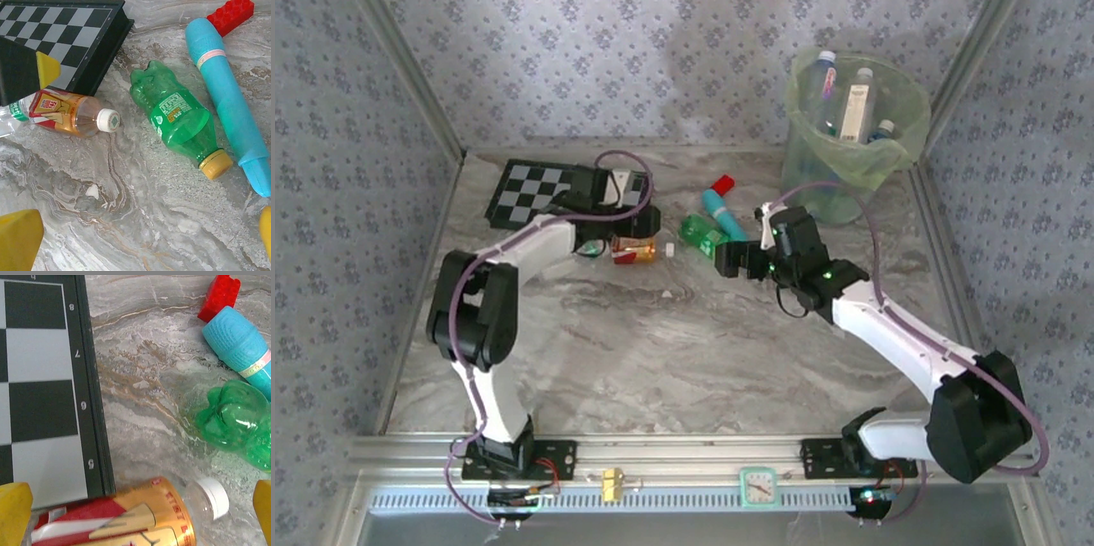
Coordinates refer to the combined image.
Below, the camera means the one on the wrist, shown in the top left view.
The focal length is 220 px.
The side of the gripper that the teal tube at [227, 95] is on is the right.
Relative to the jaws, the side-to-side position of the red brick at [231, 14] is 114 millimeters right.
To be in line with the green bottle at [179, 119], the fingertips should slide 30 millimeters right.
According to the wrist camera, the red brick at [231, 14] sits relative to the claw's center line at 95 millimeters up.
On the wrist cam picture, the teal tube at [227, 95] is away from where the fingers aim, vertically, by 8 millimeters up.
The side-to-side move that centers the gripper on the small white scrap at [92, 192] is 77 millimeters left.
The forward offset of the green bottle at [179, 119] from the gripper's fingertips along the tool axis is 140 millimeters.
